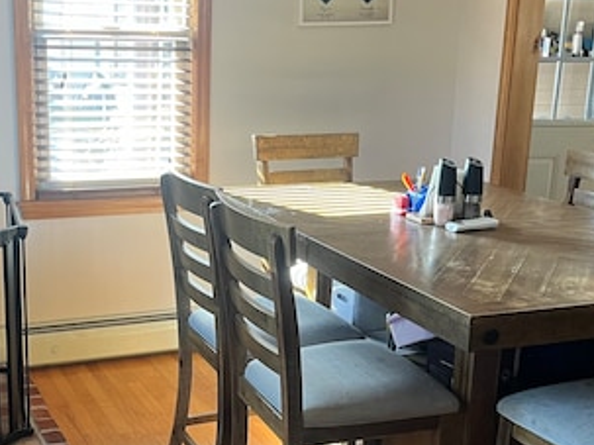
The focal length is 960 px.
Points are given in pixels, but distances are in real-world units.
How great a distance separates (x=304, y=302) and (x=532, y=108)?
175 cm

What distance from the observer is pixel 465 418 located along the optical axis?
89.1 inches

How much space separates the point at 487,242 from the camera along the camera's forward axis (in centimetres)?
256

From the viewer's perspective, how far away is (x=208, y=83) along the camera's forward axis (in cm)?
393

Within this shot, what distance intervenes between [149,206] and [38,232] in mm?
463

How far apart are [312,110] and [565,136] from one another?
3.84 ft

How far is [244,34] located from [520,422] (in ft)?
7.49

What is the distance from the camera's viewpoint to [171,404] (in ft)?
11.4

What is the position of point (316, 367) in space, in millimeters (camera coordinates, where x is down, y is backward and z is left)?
(350, -2321, -47)

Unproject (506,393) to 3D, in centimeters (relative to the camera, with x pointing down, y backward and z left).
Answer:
(41, -234, -50)

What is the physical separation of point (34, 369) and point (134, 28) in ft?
4.64

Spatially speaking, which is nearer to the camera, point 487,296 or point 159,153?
point 487,296

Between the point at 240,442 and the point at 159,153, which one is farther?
the point at 159,153

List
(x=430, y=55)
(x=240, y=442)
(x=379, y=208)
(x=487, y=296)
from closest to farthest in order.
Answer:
1. (x=487, y=296)
2. (x=240, y=442)
3. (x=379, y=208)
4. (x=430, y=55)

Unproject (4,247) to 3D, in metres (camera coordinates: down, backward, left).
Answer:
(0.07, -2.70, 0.84)

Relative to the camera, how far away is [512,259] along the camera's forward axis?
2364 mm

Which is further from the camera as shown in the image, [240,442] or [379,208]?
[379,208]

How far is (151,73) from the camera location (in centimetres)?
386

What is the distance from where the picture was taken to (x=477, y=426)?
89.2 inches

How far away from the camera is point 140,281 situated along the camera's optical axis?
3.96 meters

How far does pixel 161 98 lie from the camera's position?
12.8 ft

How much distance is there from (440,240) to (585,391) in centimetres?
55

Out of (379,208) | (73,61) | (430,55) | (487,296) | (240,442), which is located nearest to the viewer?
(487,296)
